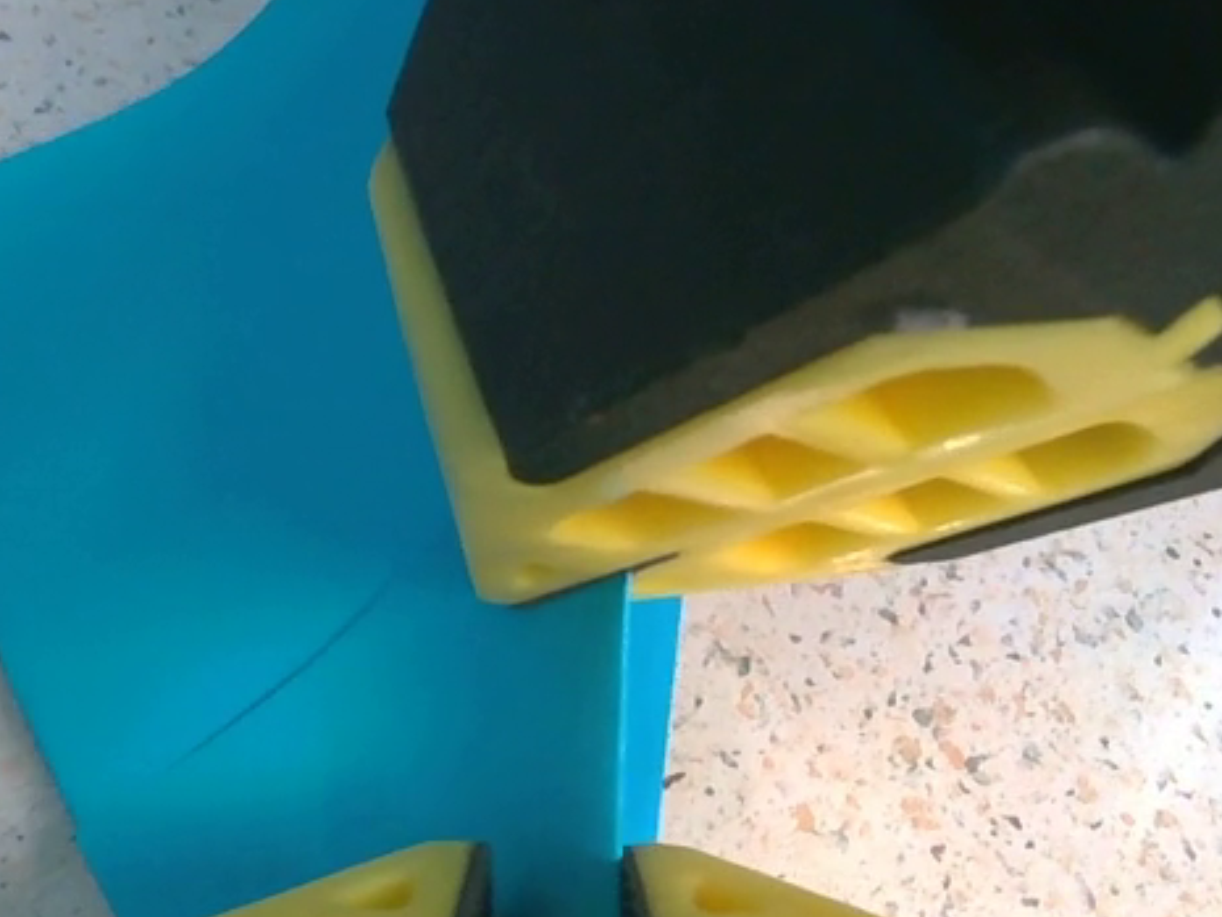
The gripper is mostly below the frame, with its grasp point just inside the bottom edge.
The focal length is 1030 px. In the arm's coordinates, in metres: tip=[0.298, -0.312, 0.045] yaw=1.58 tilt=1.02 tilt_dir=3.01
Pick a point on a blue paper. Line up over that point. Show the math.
Blue paper: at (127, 329)
Spot straight below the gripper: (545, 900)
Gap right in the image ≈ -0.057 m
Gap up in the image ≈ 0.081 m
Image right, in the arm's axes = (cos(yaw), sin(yaw)) = (cos(1.58), sin(1.58)) = (-0.009, 1.000)
Image up, in the arm's axes = (-sin(yaw), cos(yaw)) = (-1.000, -0.009)
Move = gap right × image right + gap up × image up = -0.057 × (-0.009, 1.000) + 0.081 × (-1.000, -0.009) = (-0.080, -0.058) m
Target = tip + move = (0.298, -0.312) + (-0.080, -0.058) = (0.218, -0.370) m
Distance to move = √((-0.080)² + (-0.058)²) = 0.099 m
Lined up before moving (within 0.02 m)? 0.099 ≥ 0.02, so no
